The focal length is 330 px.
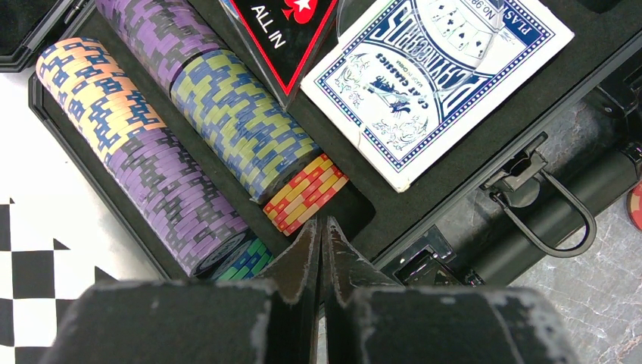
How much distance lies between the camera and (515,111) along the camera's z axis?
0.13m

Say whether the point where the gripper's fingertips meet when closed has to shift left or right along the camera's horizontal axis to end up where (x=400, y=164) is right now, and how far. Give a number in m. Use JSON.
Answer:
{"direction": "right", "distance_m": 0.033}

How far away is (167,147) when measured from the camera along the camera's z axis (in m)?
0.16

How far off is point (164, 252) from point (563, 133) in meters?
0.22

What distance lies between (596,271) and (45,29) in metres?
0.33

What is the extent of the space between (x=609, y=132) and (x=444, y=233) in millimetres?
99

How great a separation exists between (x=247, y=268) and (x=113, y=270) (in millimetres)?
97

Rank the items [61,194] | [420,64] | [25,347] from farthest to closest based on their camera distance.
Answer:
[25,347]
[61,194]
[420,64]

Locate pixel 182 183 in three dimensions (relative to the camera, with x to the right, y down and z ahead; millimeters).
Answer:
(-67, 0, 154)

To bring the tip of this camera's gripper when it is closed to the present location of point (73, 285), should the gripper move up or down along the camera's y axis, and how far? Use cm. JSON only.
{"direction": "down", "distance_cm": 5.8}

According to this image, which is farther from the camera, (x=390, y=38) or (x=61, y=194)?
(x=61, y=194)

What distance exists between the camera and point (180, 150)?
0.16 metres

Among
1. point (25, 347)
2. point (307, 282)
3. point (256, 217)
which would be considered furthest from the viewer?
point (25, 347)

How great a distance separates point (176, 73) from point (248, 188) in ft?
0.20

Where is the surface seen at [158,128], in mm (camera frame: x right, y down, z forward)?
(-84, -27, 163)

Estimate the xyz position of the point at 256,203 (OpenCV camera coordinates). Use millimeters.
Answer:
(-33, 10, 157)

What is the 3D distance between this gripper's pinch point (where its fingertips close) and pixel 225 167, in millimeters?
55

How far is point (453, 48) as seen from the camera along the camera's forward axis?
12.9 cm

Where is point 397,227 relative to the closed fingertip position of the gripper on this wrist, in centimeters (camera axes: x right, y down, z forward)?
(3.3, 0.1, -0.5)

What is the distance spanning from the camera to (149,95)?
0.17m

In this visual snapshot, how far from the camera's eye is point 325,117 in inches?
5.84

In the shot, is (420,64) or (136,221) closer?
(420,64)

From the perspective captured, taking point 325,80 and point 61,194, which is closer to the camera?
point 325,80

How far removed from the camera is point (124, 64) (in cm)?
17.4

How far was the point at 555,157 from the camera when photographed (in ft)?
0.58

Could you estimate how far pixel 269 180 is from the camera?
13.8cm

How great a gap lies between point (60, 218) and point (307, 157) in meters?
0.16
